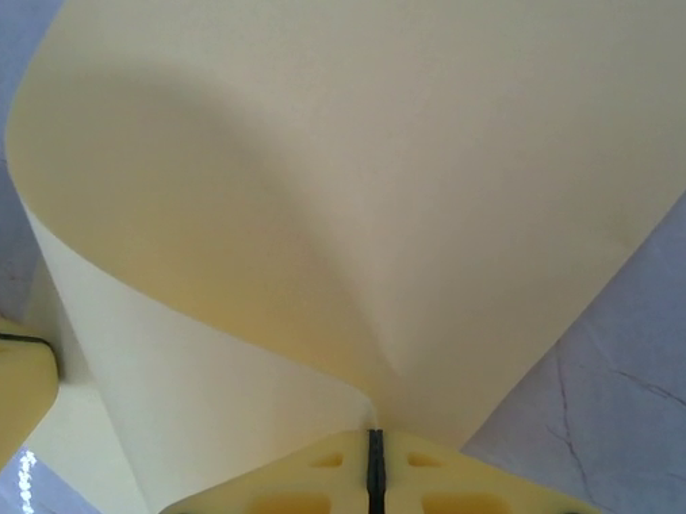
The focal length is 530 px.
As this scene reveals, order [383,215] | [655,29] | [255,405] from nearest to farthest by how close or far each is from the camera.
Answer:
[655,29]
[383,215]
[255,405]

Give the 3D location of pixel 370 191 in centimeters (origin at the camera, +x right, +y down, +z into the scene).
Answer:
(0.5, -1.1, 8.7)

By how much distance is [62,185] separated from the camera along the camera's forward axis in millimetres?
114

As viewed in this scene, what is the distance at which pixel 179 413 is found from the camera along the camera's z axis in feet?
0.39

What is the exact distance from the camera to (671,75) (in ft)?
0.22

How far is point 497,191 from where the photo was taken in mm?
80

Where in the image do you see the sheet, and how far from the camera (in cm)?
(389, 164), 8.5 cm

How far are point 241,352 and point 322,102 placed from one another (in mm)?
51

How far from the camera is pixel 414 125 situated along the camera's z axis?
0.269 ft

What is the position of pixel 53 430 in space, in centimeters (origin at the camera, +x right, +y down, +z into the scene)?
(-7.6, 4.6, 14.2)

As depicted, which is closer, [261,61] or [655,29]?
[655,29]

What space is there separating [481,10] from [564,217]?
0.105 ft

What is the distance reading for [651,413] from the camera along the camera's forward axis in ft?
0.26

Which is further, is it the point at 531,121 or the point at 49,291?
the point at 49,291

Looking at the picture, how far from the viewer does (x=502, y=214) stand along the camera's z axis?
8.0 centimetres

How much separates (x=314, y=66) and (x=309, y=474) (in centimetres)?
6.2

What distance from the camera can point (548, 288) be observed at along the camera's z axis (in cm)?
8.1

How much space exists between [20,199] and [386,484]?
103mm
